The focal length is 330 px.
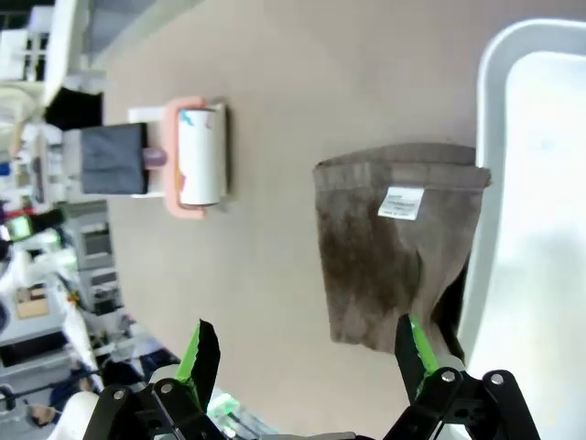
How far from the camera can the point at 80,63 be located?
1101 millimetres

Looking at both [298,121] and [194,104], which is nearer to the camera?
[298,121]

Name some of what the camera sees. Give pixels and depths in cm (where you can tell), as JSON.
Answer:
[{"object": "tray", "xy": [540, 183], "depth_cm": 17.6}, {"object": "cloth", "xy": [394, 248]}]

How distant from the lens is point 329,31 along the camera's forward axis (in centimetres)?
26.5

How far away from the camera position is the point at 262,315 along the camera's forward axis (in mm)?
387

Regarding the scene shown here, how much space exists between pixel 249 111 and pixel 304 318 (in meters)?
0.228

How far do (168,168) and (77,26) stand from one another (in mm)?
1284

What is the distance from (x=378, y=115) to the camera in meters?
0.252

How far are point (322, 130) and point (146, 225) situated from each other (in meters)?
0.407

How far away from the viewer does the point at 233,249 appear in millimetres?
401

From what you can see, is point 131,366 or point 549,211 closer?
point 549,211

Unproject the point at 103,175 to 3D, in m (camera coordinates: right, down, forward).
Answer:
(-0.223, -0.059, 0.348)

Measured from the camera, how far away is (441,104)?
216 millimetres

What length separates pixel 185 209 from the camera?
1.183ft

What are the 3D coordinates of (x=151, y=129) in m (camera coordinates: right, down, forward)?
(-0.165, -0.112, 0.355)

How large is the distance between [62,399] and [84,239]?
1.239m

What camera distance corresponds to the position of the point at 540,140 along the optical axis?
0.172 meters
